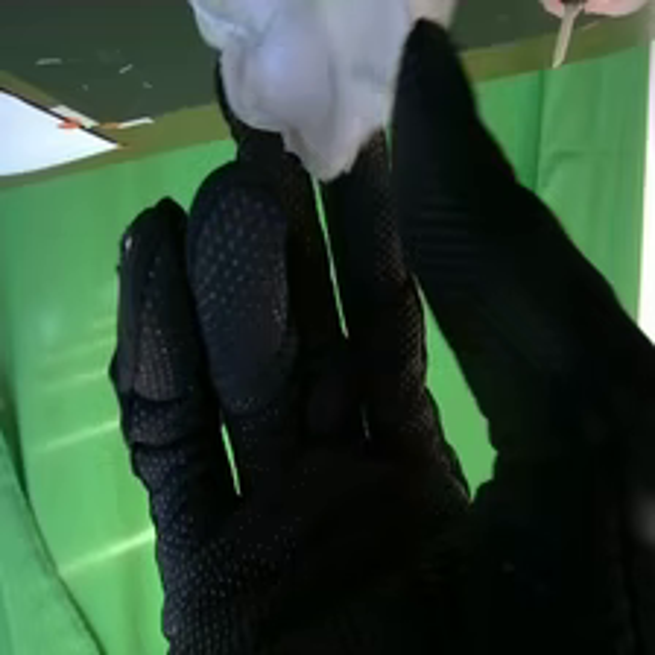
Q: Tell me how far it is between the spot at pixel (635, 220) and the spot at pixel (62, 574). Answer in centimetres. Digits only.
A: 153.9
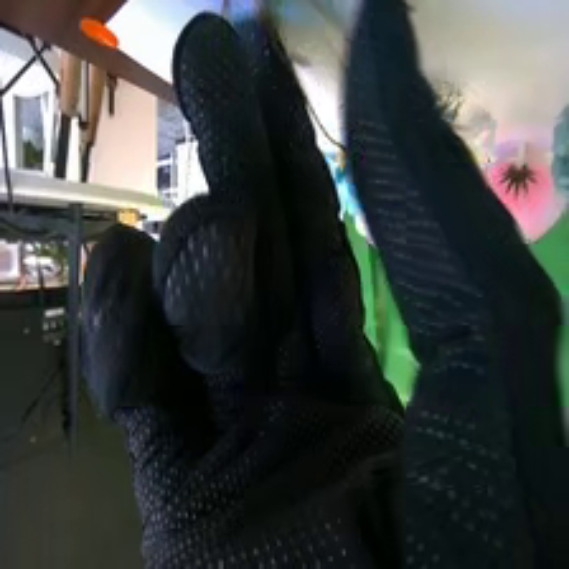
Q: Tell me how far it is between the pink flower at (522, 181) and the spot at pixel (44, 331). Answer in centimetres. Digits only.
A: 64.6
